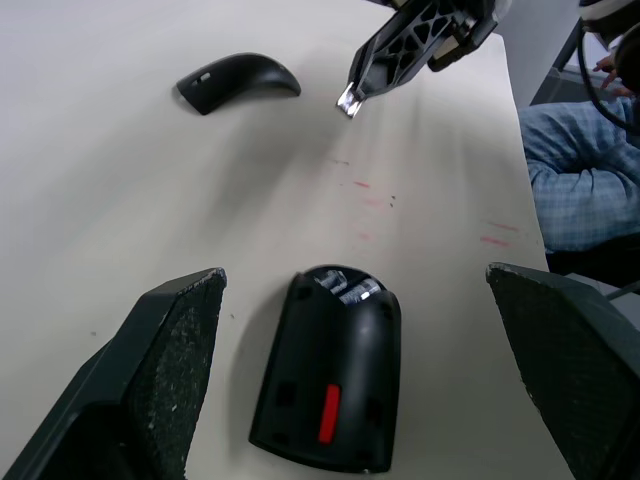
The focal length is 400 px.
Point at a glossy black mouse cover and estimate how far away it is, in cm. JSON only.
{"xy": [327, 402], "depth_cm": 15.4}
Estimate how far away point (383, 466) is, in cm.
15.0
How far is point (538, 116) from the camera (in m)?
0.91
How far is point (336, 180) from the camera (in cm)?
28.7
